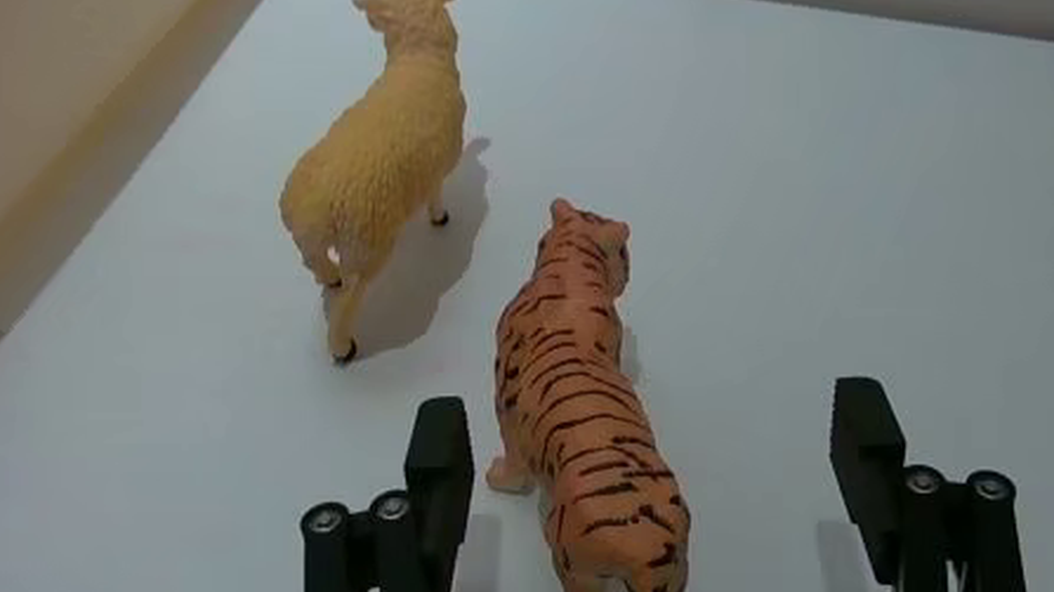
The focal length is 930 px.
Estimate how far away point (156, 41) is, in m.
0.31
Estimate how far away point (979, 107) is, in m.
0.36
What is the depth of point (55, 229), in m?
0.25
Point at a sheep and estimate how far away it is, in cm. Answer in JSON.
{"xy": [385, 152], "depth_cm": 21.6}
